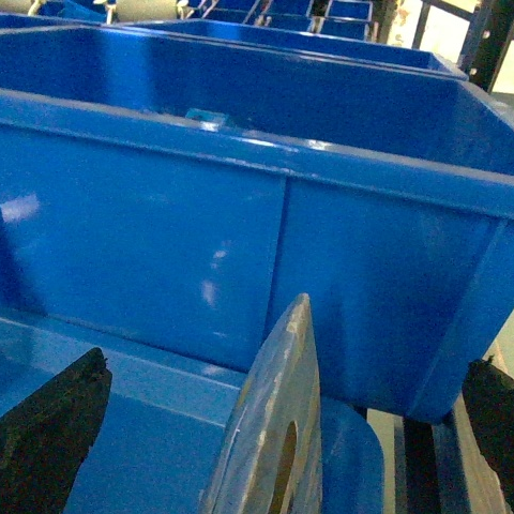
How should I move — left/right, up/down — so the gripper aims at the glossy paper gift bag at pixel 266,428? About 0.004 meters left and 0.012 meters down.
